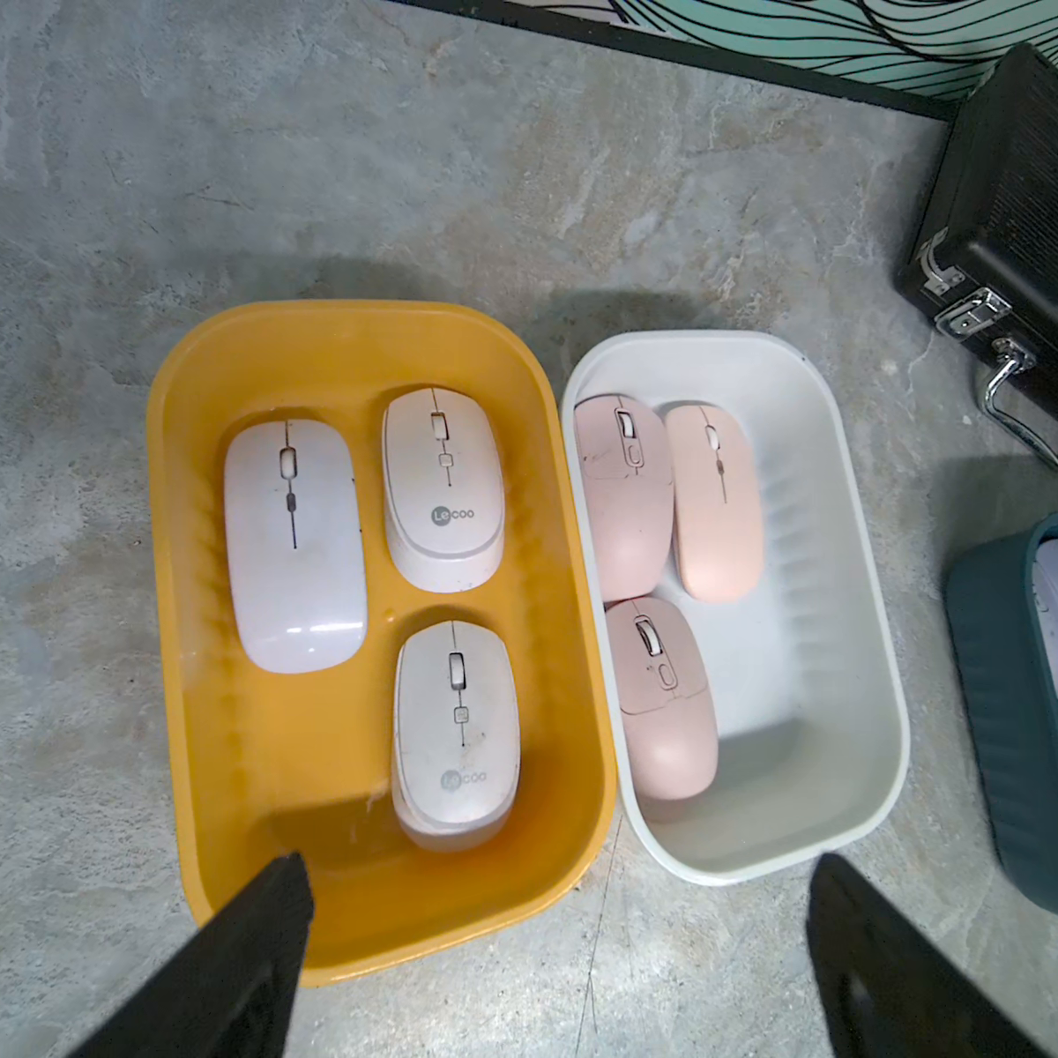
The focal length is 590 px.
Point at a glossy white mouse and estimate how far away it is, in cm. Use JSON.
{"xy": [294, 523], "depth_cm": 27.2}
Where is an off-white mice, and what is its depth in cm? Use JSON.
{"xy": [458, 707], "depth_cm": 28.0}
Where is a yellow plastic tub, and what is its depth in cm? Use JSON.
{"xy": [276, 743], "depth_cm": 27.3}
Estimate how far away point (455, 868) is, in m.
0.269
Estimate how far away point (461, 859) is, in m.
0.275
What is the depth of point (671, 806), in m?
0.316
